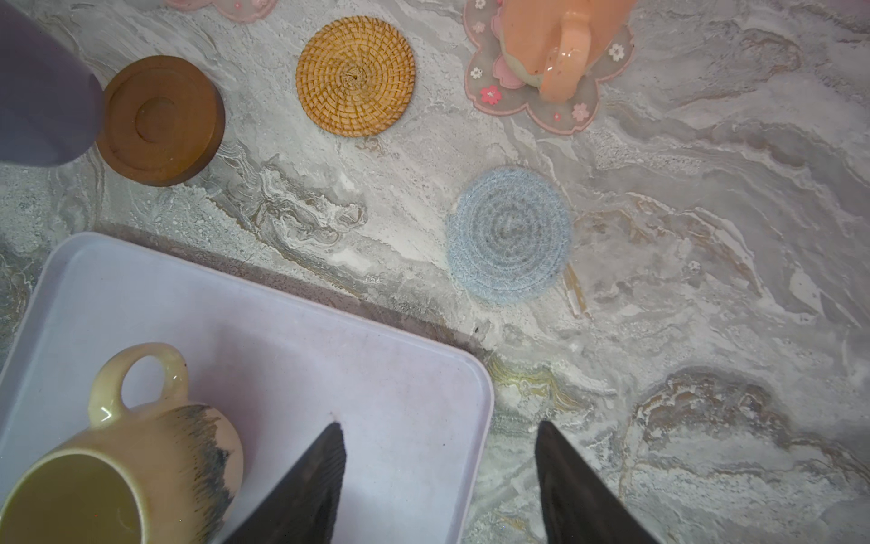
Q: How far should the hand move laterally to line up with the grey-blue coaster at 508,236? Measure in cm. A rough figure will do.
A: 6 right
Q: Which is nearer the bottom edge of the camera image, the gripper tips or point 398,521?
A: point 398,521
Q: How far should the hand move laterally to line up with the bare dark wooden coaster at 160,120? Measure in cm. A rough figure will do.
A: 25 left
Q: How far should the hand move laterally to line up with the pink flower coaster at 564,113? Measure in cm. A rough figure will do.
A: 11 right
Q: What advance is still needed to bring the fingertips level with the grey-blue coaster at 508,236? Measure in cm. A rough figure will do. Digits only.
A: 18
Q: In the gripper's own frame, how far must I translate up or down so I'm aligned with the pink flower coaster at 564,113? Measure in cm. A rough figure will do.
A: 8 up
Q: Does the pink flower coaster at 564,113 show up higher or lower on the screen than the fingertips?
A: higher
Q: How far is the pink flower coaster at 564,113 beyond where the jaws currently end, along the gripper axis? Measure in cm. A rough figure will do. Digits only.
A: 24
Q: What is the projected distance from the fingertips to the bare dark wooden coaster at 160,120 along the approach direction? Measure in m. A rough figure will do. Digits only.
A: 0.23
